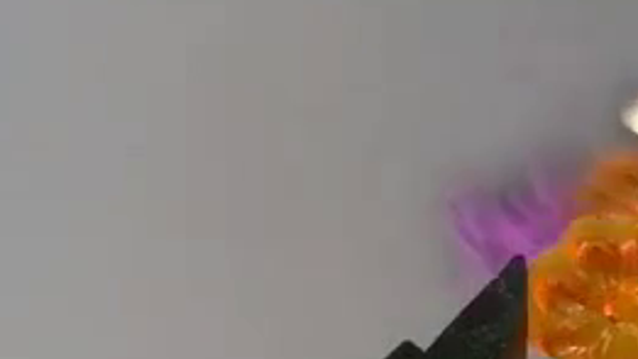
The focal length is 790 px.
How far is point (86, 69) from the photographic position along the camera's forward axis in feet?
0.531

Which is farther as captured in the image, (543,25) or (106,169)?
(106,169)

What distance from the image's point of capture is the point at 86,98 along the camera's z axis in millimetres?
163

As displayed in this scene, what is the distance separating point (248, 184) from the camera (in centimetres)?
16.1

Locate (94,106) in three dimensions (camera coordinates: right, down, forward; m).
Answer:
(-0.041, -0.014, 0.164)

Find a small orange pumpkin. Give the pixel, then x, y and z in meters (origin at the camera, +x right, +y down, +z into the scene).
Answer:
(617, 304), at (0.037, 0.016, 0.095)

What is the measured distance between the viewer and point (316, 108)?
15.5 cm

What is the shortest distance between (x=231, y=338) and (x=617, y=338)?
93 mm

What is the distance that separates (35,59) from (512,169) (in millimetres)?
92

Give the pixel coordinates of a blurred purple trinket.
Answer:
[499,223]

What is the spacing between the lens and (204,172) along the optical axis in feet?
0.533

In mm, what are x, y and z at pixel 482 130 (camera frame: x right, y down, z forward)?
(31, -9, 149)

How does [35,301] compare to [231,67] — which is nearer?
[231,67]

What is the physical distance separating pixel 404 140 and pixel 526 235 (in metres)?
0.030

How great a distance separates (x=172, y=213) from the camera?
166 millimetres

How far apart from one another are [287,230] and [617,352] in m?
0.081

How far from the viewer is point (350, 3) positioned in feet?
0.487

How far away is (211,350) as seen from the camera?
172 millimetres

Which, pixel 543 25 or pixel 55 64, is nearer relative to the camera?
pixel 543 25
